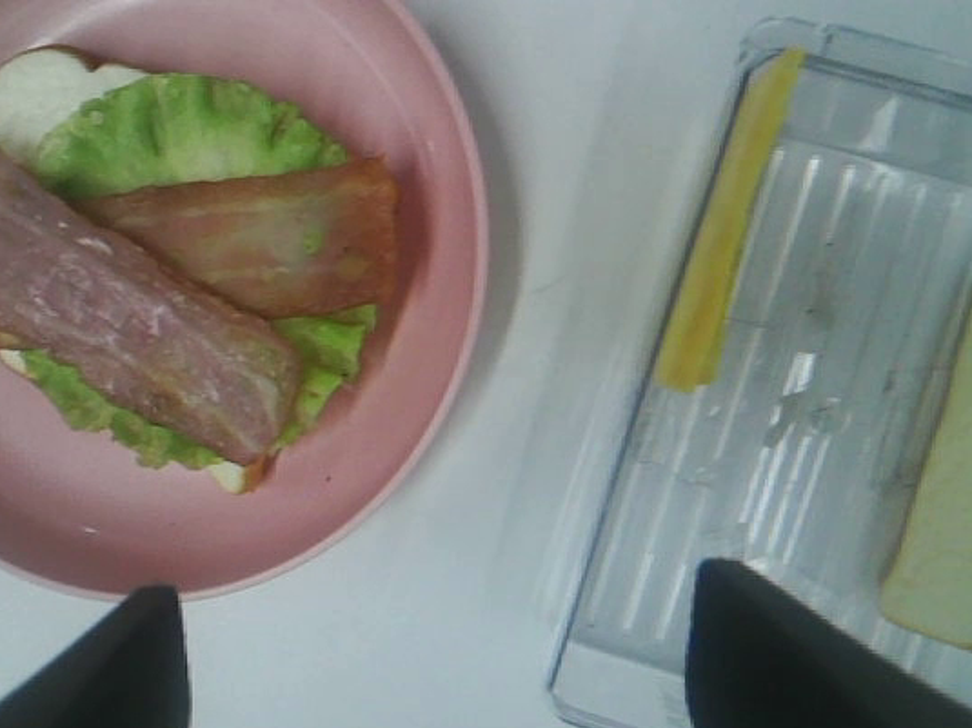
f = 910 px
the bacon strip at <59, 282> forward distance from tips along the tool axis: 166 millimeters
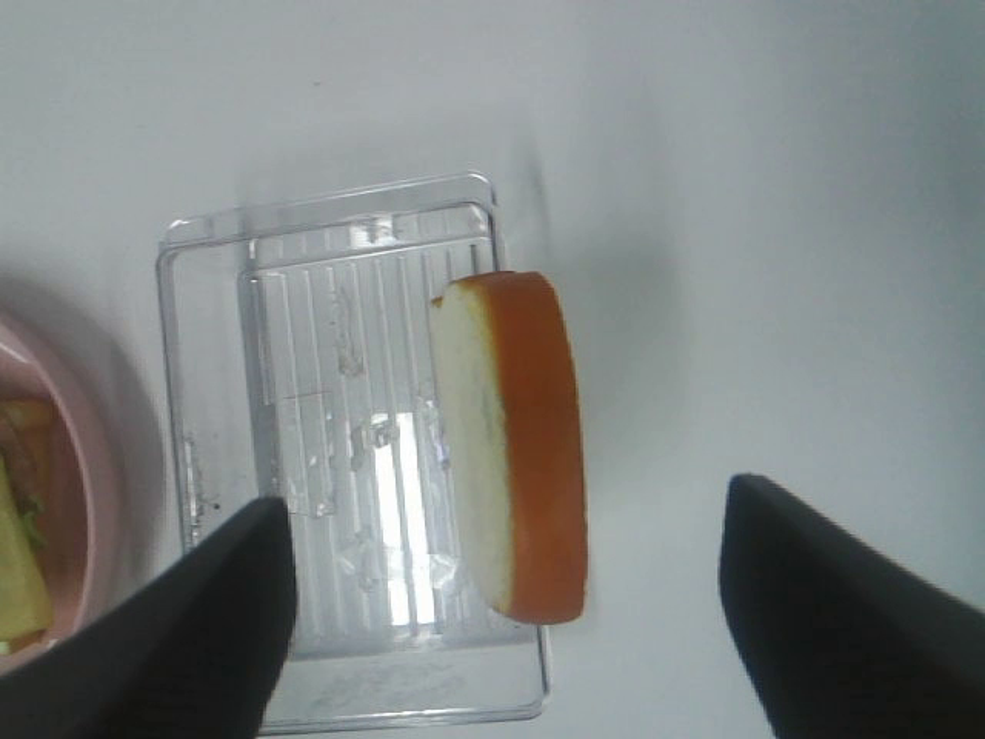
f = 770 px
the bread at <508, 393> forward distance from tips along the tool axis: 70 millimeters
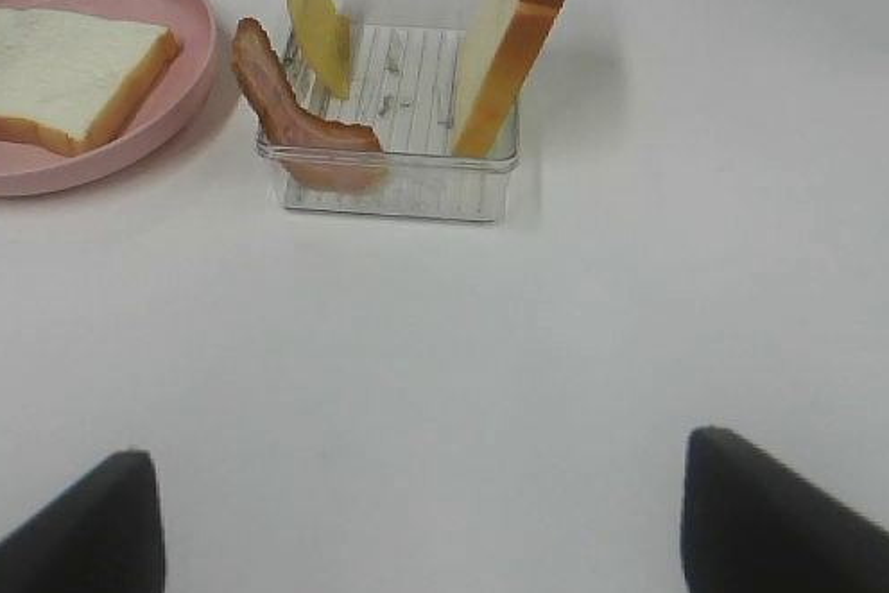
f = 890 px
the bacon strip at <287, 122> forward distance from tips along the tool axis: 352 millimeters
